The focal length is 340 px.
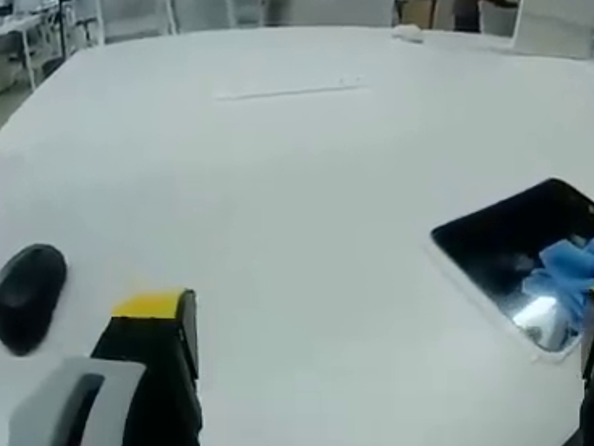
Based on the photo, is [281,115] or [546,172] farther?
[281,115]

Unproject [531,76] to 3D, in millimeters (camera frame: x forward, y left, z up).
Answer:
(801, -709, 438)

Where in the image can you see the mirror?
[515, 233]

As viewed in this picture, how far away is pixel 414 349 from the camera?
0.736 feet

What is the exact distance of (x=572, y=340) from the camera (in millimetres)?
201

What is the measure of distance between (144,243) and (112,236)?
0.137 ft

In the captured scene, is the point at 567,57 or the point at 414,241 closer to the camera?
the point at 414,241

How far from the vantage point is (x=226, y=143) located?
451 mm

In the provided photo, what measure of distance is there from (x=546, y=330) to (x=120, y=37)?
2.226 m

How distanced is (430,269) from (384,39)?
3.532 ft

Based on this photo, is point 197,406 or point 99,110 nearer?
point 197,406

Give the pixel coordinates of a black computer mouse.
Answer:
[28, 293]

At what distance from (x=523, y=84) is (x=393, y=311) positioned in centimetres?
84.3

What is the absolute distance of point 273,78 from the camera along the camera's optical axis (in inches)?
26.44

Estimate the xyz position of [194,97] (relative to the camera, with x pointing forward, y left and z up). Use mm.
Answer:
(582, 197, 216)

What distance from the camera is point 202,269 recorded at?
0.289 m

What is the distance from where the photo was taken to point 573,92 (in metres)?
0.709

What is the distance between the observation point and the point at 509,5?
1.213 meters

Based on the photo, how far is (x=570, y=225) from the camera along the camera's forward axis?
300 millimetres

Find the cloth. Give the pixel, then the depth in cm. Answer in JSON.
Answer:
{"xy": [572, 270], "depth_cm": 21.8}
